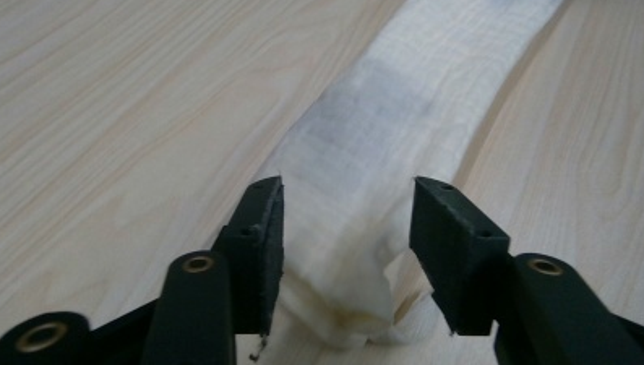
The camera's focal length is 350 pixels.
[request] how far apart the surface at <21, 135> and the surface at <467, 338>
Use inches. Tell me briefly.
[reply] Measured in 3D, the distance from the surface at <21, 135> to the surface at <467, 338> is 8.7 inches.
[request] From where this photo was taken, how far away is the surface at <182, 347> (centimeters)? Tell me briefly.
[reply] The estimated depth of the surface at <182, 347> from the camera is 4.9 centimeters.
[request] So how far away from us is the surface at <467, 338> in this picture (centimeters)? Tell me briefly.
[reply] The surface at <467, 338> appears at a camera distance of 13.5 centimeters.
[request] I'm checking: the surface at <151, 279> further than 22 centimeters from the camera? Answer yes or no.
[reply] no
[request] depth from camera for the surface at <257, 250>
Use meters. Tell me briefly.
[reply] Seen from the camera, the surface at <257, 250> lies at a depth of 0.072 meters.
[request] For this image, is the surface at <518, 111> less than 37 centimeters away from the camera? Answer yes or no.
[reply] yes
